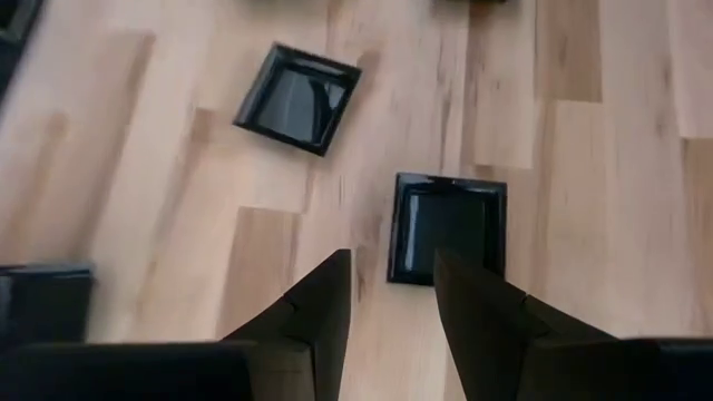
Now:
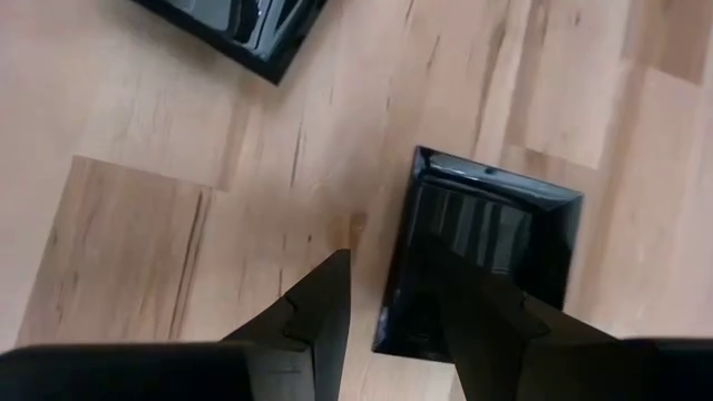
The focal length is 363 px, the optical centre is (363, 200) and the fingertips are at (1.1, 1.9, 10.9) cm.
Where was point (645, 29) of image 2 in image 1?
[549, 79]
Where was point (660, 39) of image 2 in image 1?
[561, 82]
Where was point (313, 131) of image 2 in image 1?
[347, 176]
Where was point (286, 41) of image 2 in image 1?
[329, 134]
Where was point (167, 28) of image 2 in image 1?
[272, 141]
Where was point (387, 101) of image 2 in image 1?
[385, 153]
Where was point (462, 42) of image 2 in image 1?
[425, 115]
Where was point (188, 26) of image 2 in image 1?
[281, 138]
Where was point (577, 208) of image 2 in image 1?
[505, 193]
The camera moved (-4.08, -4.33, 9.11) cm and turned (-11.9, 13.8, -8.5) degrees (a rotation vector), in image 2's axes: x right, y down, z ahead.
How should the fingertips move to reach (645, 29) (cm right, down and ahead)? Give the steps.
Same point in image 1: (549, 79)
Lens distortion: small
With the camera's turn undone = (549, 79) rotated by (11.9, -13.8, 8.5) degrees = (480, 28)
Parallax in x = 480 - 645 = -165 px
Pixels from centre = 480 - 363 = 117 px
Depth = (focal length · move right - pixels from centre · move ahead) / parallax = (363 · (-4.08) - 117 · 9.11) / (-165) = (-1481.04 - 1065.87) / (-165) = -2546.91 / (-165) = 15.4 cm
Right of the camera ≈ 12.1 cm
Down from the camera ≈ -7.4 cm
Offset = (right, down, depth) - fingertips = (12.1, -7.4, 15.4) - (1.1, 1.9, 10.9) = (11.0, -9.3, 4.5) cm
Between the fingers? no
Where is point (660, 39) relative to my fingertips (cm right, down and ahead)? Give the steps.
Same point in image 1: (561, 82)
Lens distortion: small
With the camera's turn undone = (561, 82) rotated by (11.9, -13.8, 8.5) degrees = (490, 34)
Parallax in x = 490 - 660 = -170 px
Pixels from centre = 490 - 363 = 127 px
Depth = (focal length · move right - pixels from centre · move ahead) / parallax = (363 · (-4.08) - 127 · 9.11) / (-170) = (-1481.04 - 1156.97) / (-170) = -2638.01 / (-170) = 15.5 cm
Right of the camera ≈ 12.8 cm
Down from the camera ≈ -7.0 cm
Offset = (right, down, depth) - fingertips = (12.8, -7.0, 15.5) - (1.1, 1.9, 10.9) = (11.7, -8.9, 4.6) cm
Between the fingers? no
